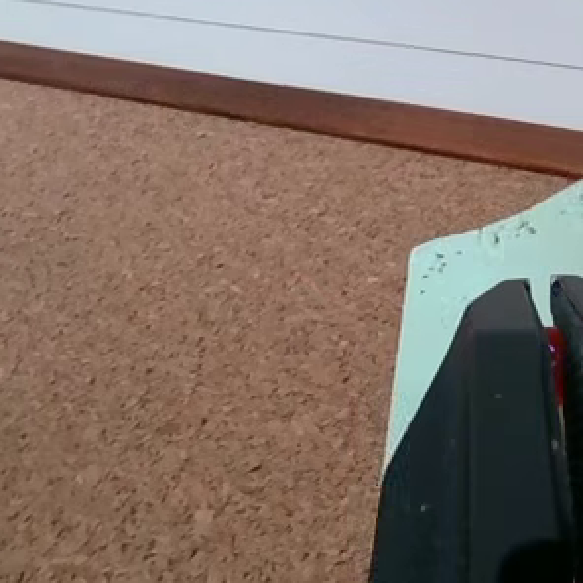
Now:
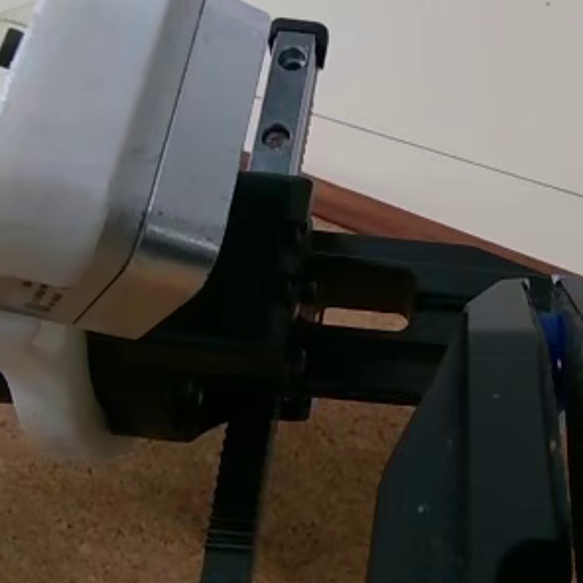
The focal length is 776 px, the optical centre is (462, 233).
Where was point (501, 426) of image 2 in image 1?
on the gripper
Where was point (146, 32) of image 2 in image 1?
out of view
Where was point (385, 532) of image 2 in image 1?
on the gripper
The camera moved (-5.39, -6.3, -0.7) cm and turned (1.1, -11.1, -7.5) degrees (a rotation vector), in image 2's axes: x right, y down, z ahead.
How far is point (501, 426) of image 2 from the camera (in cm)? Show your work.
Match in image 1: it moves with the camera, so can't triangulate
Estimated depth ≈ 6.7 cm
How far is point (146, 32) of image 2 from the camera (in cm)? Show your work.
Match in image 1: out of view, so can't triangulate
Estimated depth ≈ 9.4 cm
